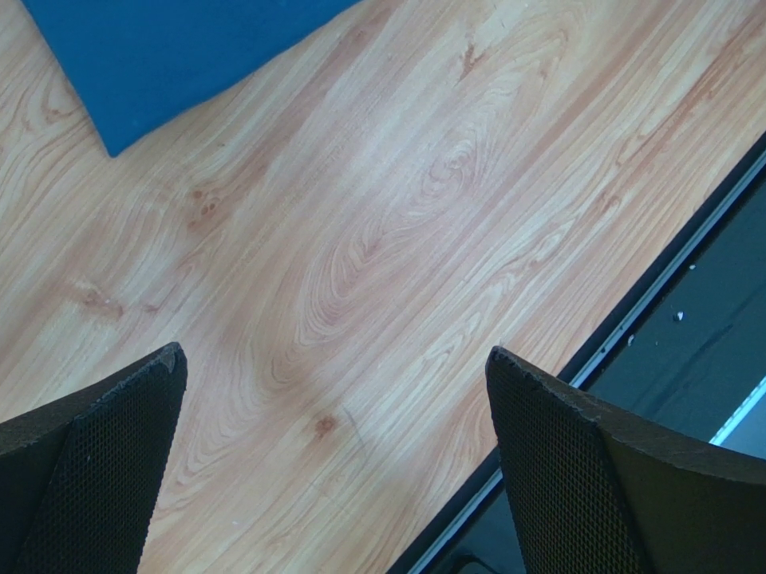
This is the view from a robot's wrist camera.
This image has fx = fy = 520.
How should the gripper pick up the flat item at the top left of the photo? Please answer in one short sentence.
It should gently pinch the item at its corner and lift it slowly.

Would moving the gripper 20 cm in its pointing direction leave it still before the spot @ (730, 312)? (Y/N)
N

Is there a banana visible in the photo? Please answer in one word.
No

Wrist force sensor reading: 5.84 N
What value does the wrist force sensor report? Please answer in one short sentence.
The wrist force sensor reports 5.84 N.

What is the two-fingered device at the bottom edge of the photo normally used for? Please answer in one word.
Grasping

